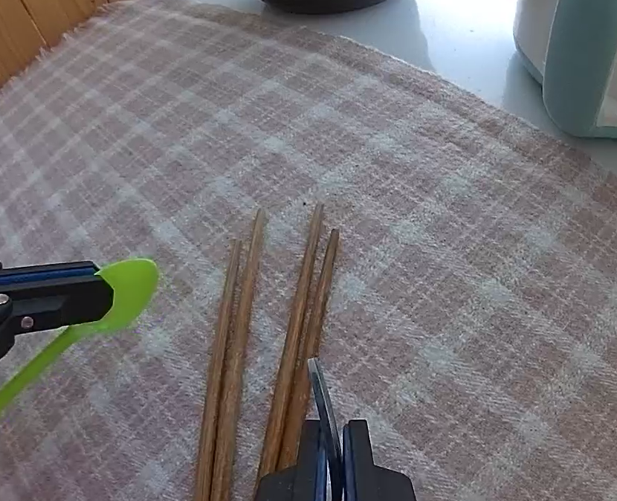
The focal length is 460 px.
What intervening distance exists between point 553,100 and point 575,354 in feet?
0.412

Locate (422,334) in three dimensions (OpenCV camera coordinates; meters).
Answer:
(0.046, 0.034, 0.180)

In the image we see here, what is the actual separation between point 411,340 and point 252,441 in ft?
0.249

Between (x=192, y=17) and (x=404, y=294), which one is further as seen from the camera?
(x=192, y=17)

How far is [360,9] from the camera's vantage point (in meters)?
0.346

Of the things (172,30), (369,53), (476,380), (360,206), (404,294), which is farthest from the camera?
(172,30)

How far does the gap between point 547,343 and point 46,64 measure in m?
0.525

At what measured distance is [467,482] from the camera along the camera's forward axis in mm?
144

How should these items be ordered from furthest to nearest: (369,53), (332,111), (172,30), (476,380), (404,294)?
(172,30) > (369,53) > (332,111) > (404,294) > (476,380)

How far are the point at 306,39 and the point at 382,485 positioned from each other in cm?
31.5

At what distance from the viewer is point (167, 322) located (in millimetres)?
205

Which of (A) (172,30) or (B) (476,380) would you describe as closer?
(B) (476,380)

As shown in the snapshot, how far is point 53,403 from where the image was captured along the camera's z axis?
192 millimetres

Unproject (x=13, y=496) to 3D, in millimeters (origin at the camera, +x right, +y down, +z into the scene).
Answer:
(-151, 115, 168)

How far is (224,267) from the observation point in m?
0.216

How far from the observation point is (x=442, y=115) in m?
0.250

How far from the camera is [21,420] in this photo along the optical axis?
0.190 metres

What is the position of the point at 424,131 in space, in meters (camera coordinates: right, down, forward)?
(0.063, -0.068, 0.245)

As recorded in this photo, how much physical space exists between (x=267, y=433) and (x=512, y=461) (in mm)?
95

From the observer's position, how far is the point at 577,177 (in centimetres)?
21.1

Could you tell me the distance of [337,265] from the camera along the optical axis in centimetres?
20.5

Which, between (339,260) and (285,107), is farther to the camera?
(285,107)

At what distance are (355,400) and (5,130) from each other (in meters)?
0.401
